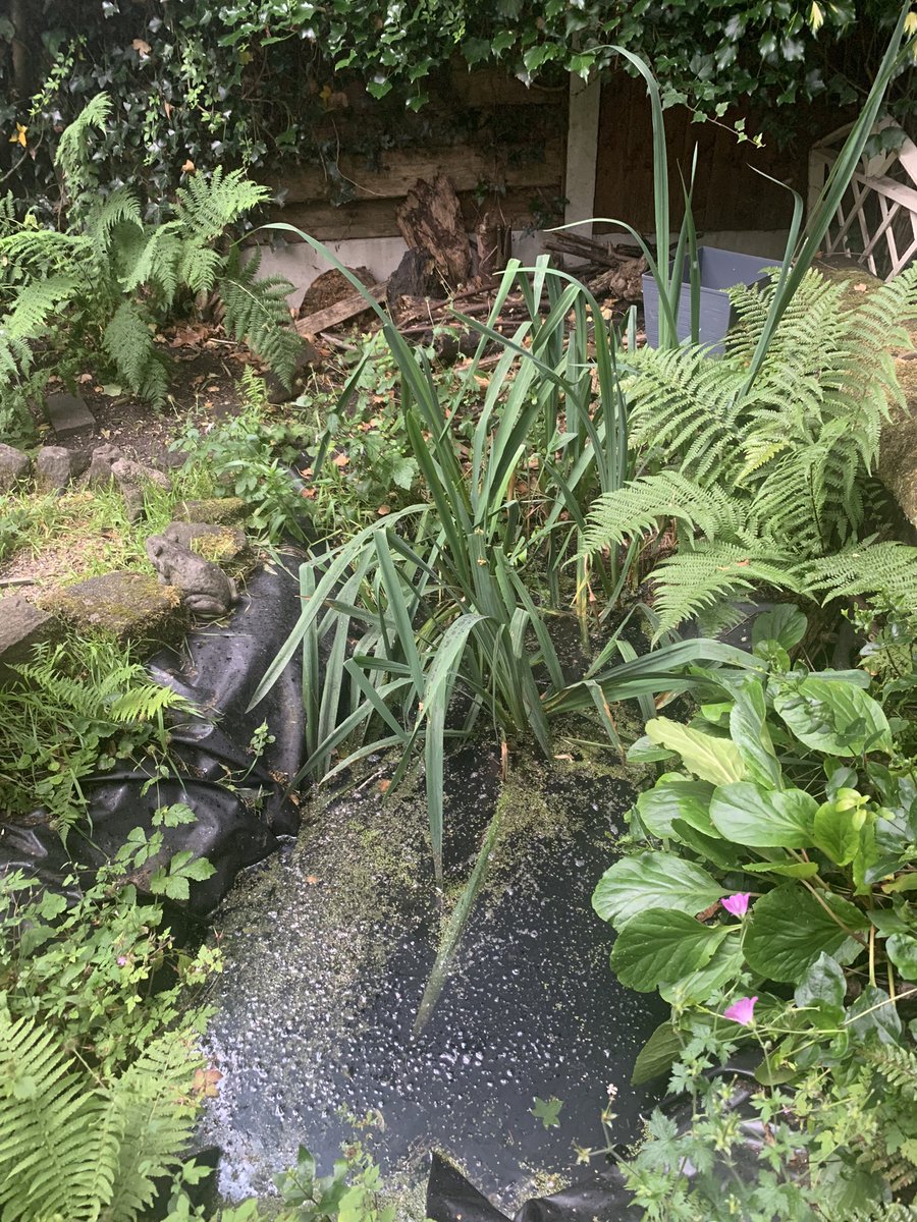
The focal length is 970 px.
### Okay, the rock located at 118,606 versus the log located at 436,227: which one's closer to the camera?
rock

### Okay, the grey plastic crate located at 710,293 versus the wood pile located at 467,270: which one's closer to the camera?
grey plastic crate

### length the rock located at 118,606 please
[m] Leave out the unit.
0.28

